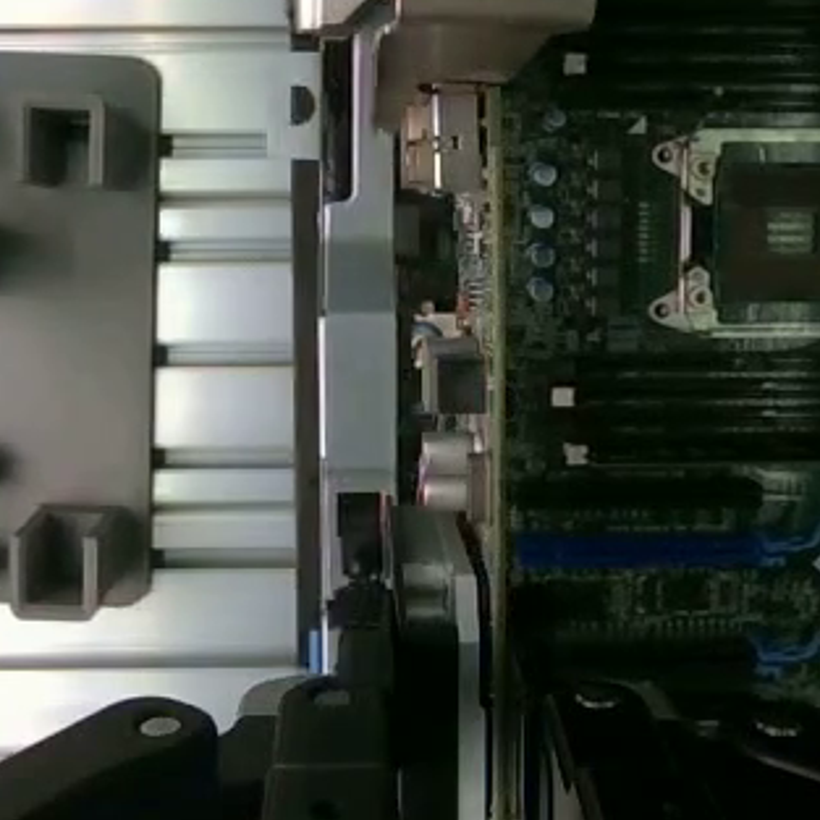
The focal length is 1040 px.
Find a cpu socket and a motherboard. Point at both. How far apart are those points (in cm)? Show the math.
Cpu socket: pixel (789, 223), depth ≈ 37.4 cm
Motherboard: pixel (818, 307), depth ≈ 37.7 cm
Gap across the image ≈ 3.3 cm
Depth gap = 37.7 − 37.4 = 0.3 cm
Distance = √(gap across the image² + depth gap²) = √(3.3² + 0.3²) = 3.3 cm
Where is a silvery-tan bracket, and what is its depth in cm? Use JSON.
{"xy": [480, 6], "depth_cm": 12.5}
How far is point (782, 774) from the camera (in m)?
0.095
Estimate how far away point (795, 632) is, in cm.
38.8
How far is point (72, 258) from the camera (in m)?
0.388
